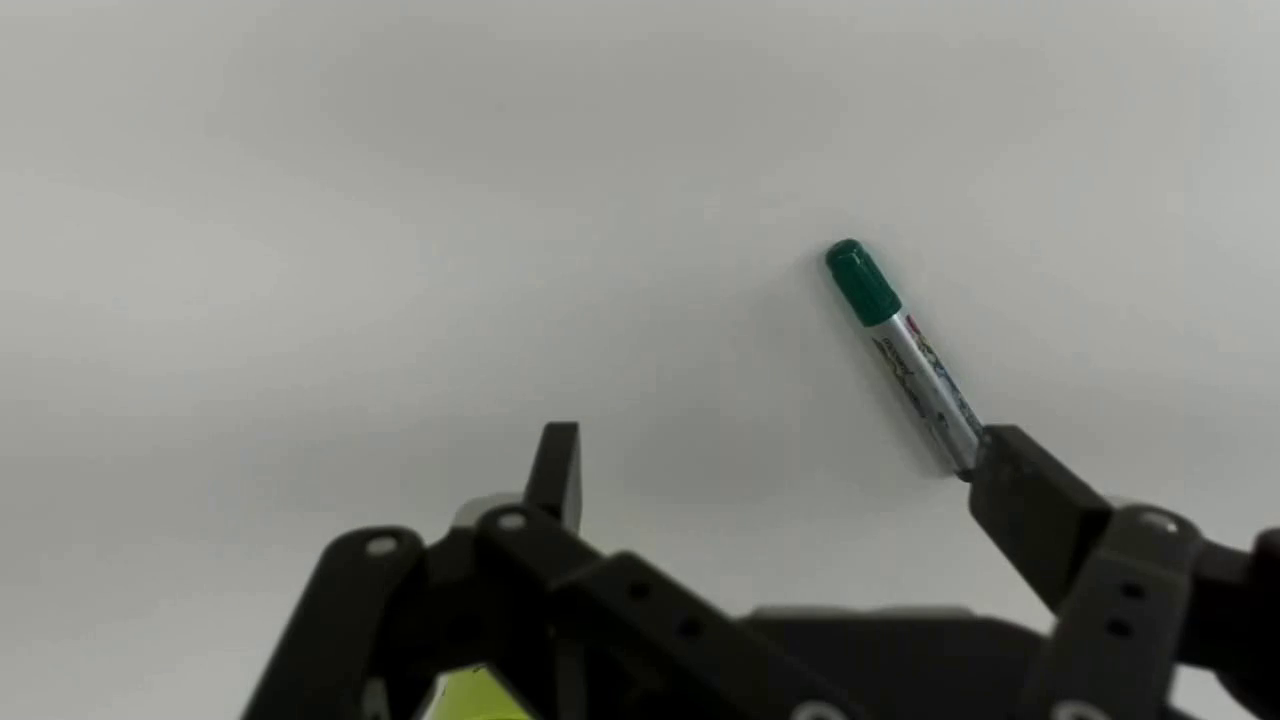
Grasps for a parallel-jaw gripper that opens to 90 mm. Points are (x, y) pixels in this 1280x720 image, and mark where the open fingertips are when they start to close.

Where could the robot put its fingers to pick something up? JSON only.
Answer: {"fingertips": [[843, 340], [924, 292]]}

